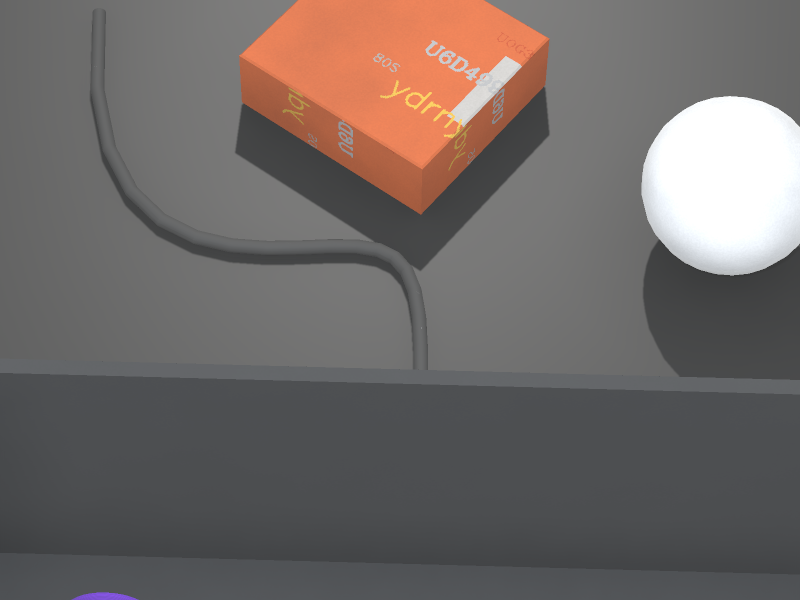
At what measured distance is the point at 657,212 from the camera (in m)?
1.003

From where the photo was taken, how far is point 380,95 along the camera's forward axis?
1.043 m

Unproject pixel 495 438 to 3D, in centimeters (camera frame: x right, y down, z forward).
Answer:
(3.1, 4.5, 88.8)

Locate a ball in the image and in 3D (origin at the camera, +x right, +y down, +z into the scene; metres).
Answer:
(725, 185), at (0.118, -0.041, 0.984)

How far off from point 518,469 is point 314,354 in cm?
13.4

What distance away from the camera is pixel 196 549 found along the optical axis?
0.954m

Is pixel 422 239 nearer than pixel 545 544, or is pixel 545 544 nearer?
pixel 545 544

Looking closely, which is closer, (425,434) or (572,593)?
(425,434)

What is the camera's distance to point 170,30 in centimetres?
110.0

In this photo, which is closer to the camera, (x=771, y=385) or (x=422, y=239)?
(x=771, y=385)

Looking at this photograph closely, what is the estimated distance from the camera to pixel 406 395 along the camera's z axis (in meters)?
0.868

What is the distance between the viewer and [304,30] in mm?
1061

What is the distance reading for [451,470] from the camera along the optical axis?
0.905 metres

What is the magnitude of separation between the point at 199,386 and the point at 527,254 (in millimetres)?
211

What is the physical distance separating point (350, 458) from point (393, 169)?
17.2 cm

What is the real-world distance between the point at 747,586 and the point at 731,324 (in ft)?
0.371

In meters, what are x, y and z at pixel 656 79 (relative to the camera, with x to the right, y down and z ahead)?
(0.103, -0.088, 1.088)

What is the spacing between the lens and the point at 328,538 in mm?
945
